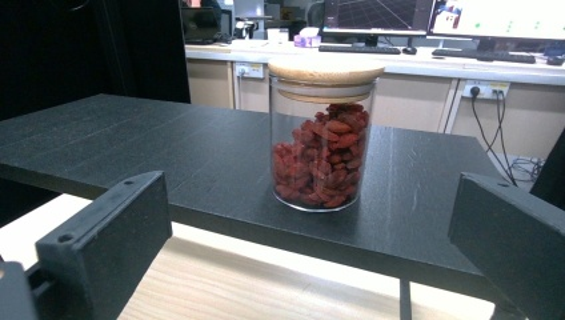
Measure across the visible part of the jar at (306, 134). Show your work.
Physical size ≈ 6.9 cm
Edges: (271, 134), (368, 134)
Size in the image = 368 − 271 = 97 px
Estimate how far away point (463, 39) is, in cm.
157.0
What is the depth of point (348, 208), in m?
0.22
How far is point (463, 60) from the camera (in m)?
1.37
